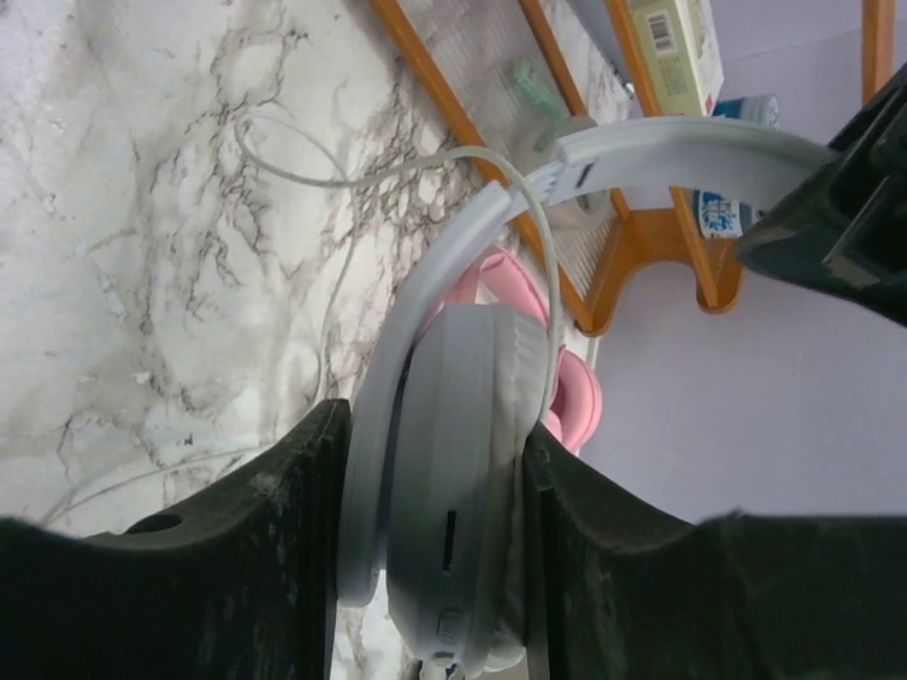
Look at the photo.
<question>A robot reported the white headphones seen at x=451, y=395 as the less distant object compared with the pink headphones seen at x=574, y=414. Was that report accurate?</question>
<answer>yes</answer>
<question>If the camera faces along -z, as in OpenGL, which would have the larger z coordinate, the white headphones seen at x=451, y=395 or the pink headphones seen at x=574, y=414?</question>
<answer>the white headphones</answer>
